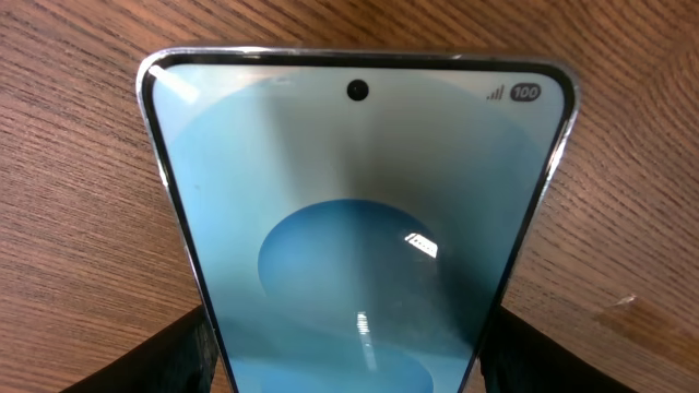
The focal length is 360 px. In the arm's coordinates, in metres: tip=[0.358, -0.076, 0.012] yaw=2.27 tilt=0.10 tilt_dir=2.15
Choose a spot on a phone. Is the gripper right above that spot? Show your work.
Phone: pixel (357, 164)
Going straight down, the gripper lands at: (346, 322)
Error right in the picture ≈ 0.001 m
Error up in the picture ≈ 0.049 m
Picture right, in the arm's axes = (cos(yaw), sin(yaw)) = (cos(2.27), sin(2.27)) = (-0.644, 0.765)
Picture up, in the arm's axes = (-sin(yaw), cos(yaw)) = (-0.765, -0.644)
Move = error right * picture right + error up * picture up = 0.001 * (-0.644, 0.765) + 0.049 * (-0.765, -0.644) = (-0.038, -0.031) m
Goal = tip + move = (0.358, -0.076) + (-0.038, -0.031) = (0.320, -0.107) m
Length of the move = sqrt((-0.038)^2 + (-0.031)^2) = 0.049 m
Lined up (within 0.02 m)? 0.049 >= 0.02, so no
